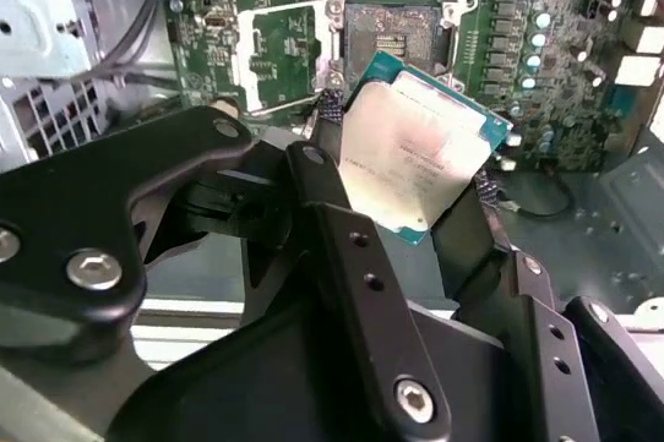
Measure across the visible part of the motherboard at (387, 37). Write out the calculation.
Real size: about 28.7 cm
Edge pixels: (169, 37), (621, 37)
Apparent size = 621 - 169 = 452 px
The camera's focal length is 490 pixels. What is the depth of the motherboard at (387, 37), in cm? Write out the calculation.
Depth = focal length * real size / apparent size = 490 * 28.7 / 452 = 31.1 cm
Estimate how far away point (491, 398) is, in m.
0.078
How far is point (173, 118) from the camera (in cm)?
9.7
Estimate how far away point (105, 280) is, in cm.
6.1
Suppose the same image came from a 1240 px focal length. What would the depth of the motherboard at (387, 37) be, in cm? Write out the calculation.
Depth = focal length * real size / apparent size = 1240 * 28.7 / 452 = 78.7 cm
